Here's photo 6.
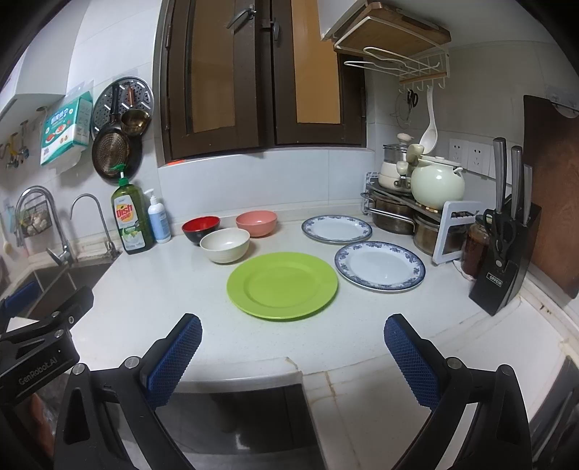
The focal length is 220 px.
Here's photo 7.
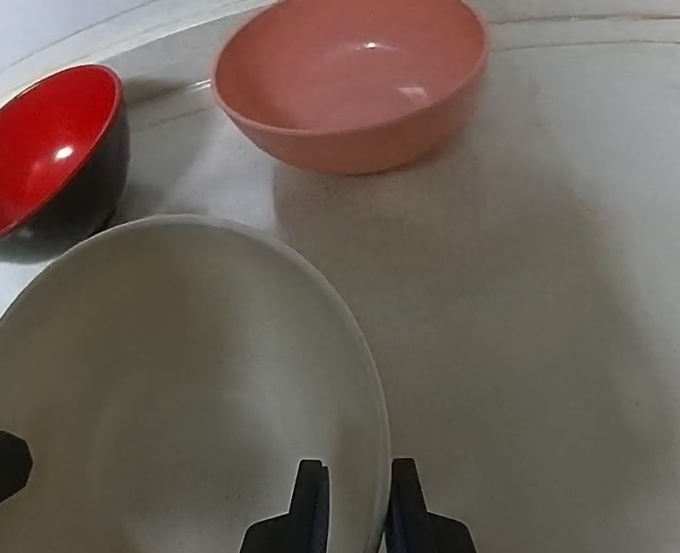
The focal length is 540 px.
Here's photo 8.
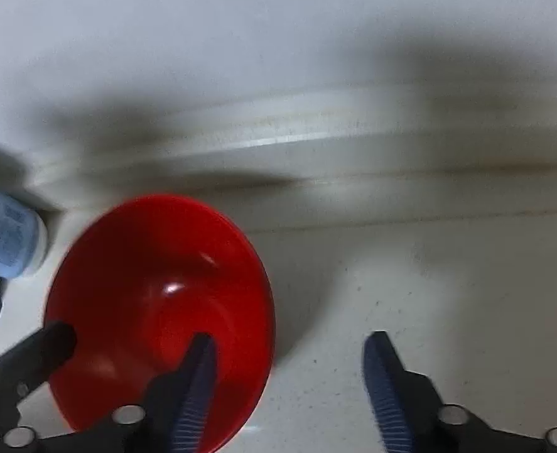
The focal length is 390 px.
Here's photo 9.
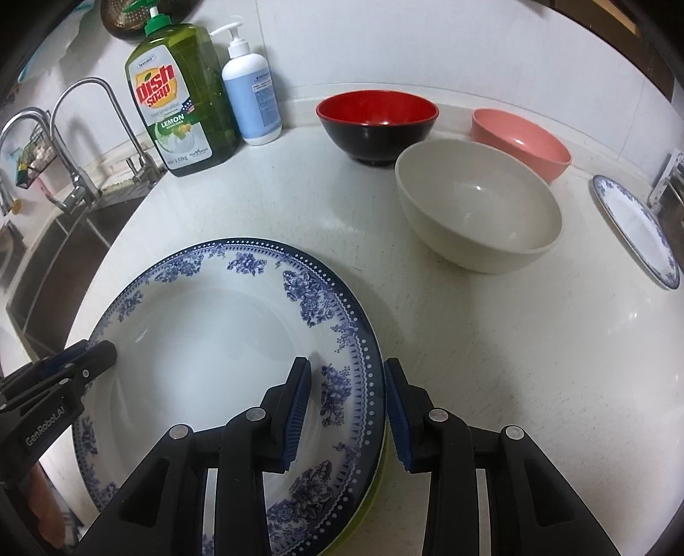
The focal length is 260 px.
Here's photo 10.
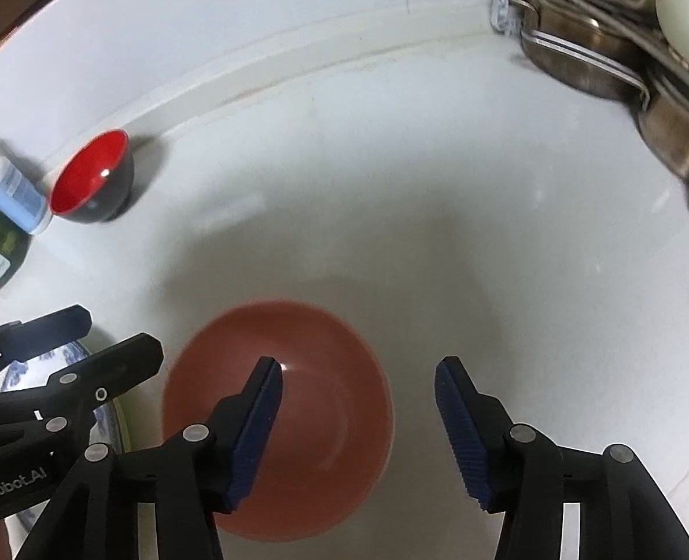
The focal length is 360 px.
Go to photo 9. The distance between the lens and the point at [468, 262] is 5.8 inches.
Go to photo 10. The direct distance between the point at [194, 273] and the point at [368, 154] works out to 7.4 inches.
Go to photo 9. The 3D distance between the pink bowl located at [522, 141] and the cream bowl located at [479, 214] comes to 6.5 inches.
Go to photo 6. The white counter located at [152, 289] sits 16.8 inches from the camera.
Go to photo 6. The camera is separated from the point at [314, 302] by 14.7 inches.
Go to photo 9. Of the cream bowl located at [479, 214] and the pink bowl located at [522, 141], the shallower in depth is the cream bowl.
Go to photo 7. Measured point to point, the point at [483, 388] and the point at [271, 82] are 7.0 inches apart.
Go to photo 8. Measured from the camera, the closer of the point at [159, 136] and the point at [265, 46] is the point at [265, 46].
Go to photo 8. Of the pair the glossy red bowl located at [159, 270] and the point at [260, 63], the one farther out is the glossy red bowl located at [159, 270].
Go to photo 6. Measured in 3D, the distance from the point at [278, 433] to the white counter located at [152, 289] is 15.5 inches.
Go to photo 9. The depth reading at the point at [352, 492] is 3.1 inches.
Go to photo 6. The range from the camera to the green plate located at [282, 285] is 16.9 inches.
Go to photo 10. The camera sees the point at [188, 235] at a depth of 11.9 inches.
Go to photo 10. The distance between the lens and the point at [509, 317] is 8.8 inches.
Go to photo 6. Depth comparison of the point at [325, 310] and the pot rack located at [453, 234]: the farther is the pot rack located at [453, 234].
